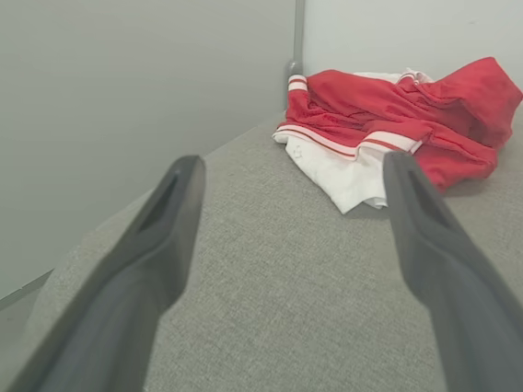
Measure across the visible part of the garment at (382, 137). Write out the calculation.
Physical span ≈ 18.6 cm
Edge pixels: (286, 146), (510, 127)
Span in the image = √((510 − 286)² + (146 − 127)²) = 225 px
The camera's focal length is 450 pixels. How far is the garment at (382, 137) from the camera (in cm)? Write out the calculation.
Distance = focal length × physical span ÷ span in the image = 450 × 18.6 ÷ 225 = 37.2 cm
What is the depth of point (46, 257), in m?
0.588
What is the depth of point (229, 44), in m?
0.758
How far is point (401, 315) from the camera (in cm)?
26.1
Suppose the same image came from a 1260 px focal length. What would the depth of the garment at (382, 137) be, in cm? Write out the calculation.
Distance = focal length × physical span ÷ span in the image = 1260 × 18.6 ÷ 225 = 104.2 cm
